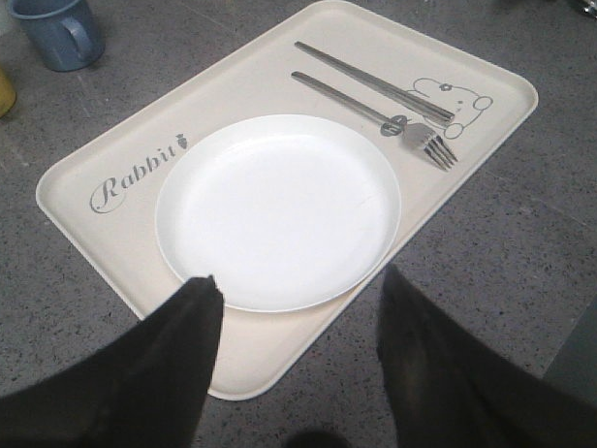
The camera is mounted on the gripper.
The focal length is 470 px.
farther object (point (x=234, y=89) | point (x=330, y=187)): point (x=234, y=89)
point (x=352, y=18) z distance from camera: 0.519 m
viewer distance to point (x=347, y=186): 0.381 m
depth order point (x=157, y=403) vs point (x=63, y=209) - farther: point (x=63, y=209)
